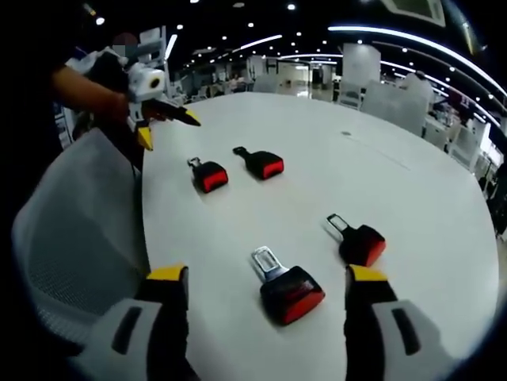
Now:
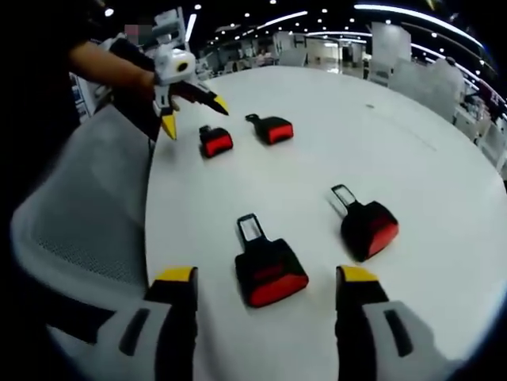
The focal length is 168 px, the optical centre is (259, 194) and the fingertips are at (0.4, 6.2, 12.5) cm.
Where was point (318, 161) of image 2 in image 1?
[309, 193]
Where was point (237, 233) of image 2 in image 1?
[253, 266]
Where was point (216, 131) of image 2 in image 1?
[210, 165]
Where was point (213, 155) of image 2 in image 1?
[210, 190]
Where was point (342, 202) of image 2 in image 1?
[337, 228]
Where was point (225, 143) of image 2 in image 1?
[221, 179]
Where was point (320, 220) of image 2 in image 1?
[320, 246]
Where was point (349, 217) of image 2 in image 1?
[345, 240]
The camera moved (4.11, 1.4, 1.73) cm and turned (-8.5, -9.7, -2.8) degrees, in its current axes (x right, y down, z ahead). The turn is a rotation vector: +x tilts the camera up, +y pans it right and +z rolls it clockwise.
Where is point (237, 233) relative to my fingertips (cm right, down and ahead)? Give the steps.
Match in image 1: (253, 266)
Lens distortion: small
Corrected for the turn = (253, 266) rotated by (8.5, 9.7, 2.8) degrees = (278, 239)
Shift in x = 278 − 237 = 41 px
Pixels from centre = 278 − 259 = 19 px
Depth = (focal length × move right − pixels from centre × move ahead) / shift = (168 × 4.11 − 19 × 1.73) / 41 = (690.48 − 32.87) / 41 = 657.61 / 41 = 16.0 cm
Right of the camera = (x − centre x) × depth / focal length = (237 − 259) × 16.0 / 168 = -2.1 cm
Down from the camera = (y − centre y) × depth / focal length = (233 − 194) × 16.0 / 168 = 3.7 cm
From the fingertips = (right, down, depth) − fingertips = (-2.1, 3.7, 16.0) − (0.4, 6.2, 12.5) = (-2.5, -2.5, 3.5) cm
Is that point where the fingertips would close? no
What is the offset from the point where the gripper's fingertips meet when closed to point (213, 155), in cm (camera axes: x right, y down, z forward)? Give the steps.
Match in image 1: (210, 190)
Lens distortion: small
Corrected for the turn = (210, 190) rotated by (8.5, 9.7, 2.8) degrees = (240, 164)
Shift in x = 240 − 213 = 27 px
Pixels from centre = 240 − 259 = -19 px
Depth = (focal length × move right − pixels from centre × move ahead) / shift = (168 × 4.11 − (-19) × 1.73) / 27 = (690.48 − (-32.87)) / 27 = 723.35 / 27 = 26.8 cm
Right of the camera ≈ -7.6 cm
Down from the camera ≈ -6.6 cm
From the fingertips = (right, down, depth) − fingertips = (-7.6, -6.6, 26.8) − (0.4, 6.2, 12.5) = (-8.0, -12.8, 14.3) cm
Is that point where the fingertips would close? no
